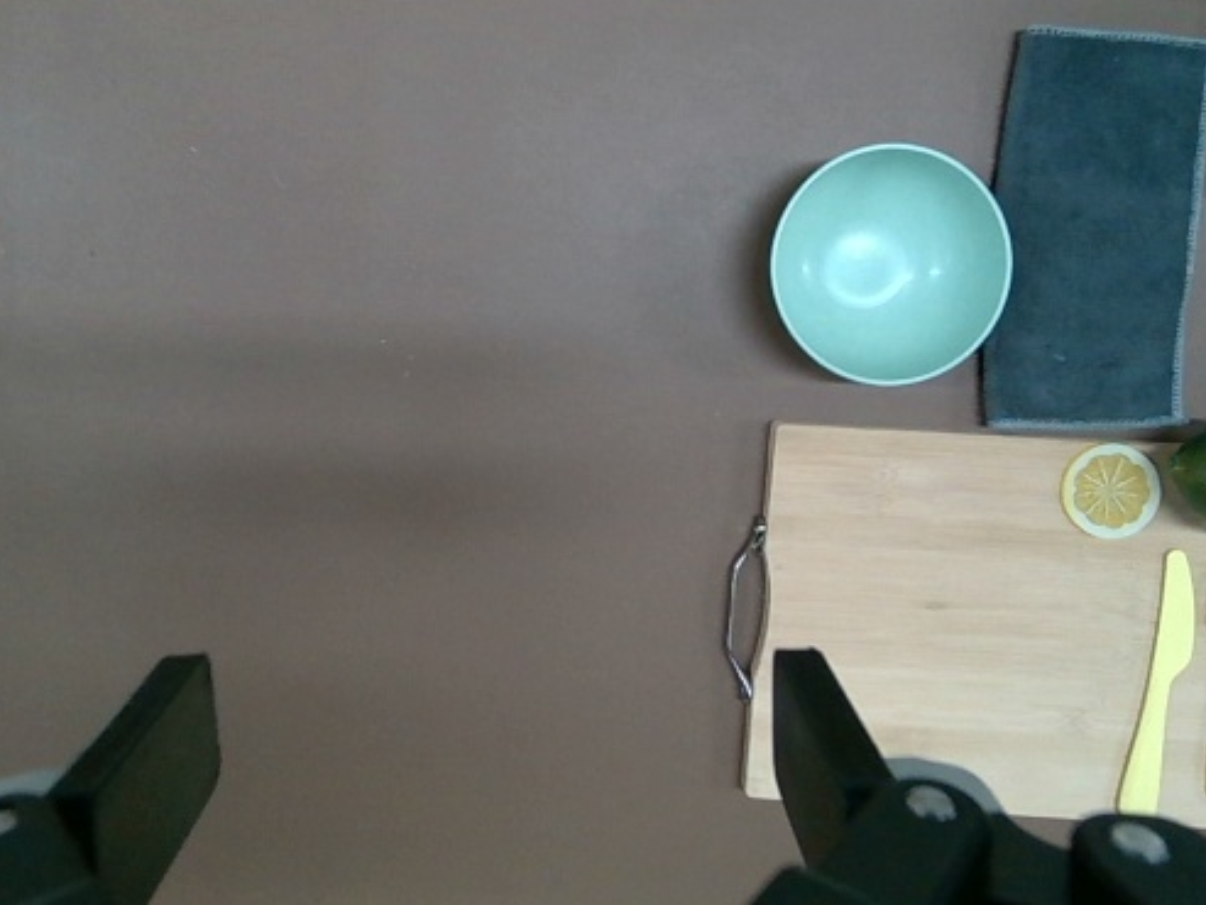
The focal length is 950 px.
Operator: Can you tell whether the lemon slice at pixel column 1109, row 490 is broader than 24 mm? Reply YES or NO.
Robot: YES
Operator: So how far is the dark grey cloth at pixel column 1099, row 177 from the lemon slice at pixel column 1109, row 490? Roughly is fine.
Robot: approximately 188 mm
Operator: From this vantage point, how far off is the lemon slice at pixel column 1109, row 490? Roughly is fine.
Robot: approximately 566 mm
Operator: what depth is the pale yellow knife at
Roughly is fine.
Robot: approximately 573 mm
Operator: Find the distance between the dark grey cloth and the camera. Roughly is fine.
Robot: approximately 562 mm
